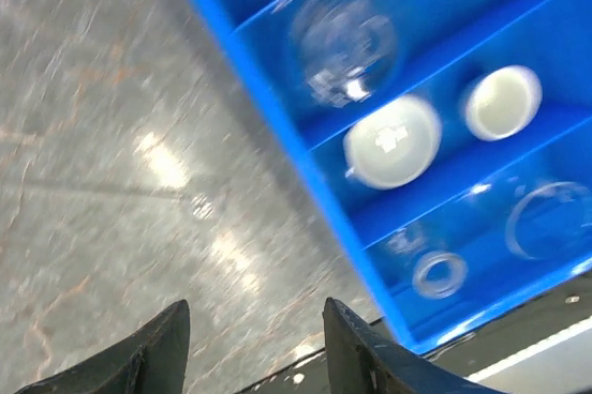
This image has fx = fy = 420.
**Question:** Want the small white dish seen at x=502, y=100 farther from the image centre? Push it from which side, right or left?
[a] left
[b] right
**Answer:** [a]

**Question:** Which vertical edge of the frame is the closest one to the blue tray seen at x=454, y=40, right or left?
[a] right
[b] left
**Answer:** [a]

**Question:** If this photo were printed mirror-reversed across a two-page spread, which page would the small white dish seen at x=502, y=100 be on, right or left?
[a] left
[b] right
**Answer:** [a]

